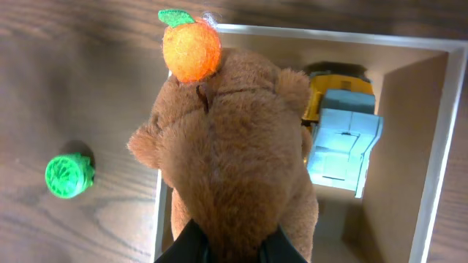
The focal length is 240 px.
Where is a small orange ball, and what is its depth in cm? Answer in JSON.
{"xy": [191, 40], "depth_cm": 7.6}
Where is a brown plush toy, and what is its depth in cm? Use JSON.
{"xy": [223, 138], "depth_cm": 7.1}
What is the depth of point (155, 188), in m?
0.288
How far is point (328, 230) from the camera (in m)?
0.256
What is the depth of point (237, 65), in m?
0.082
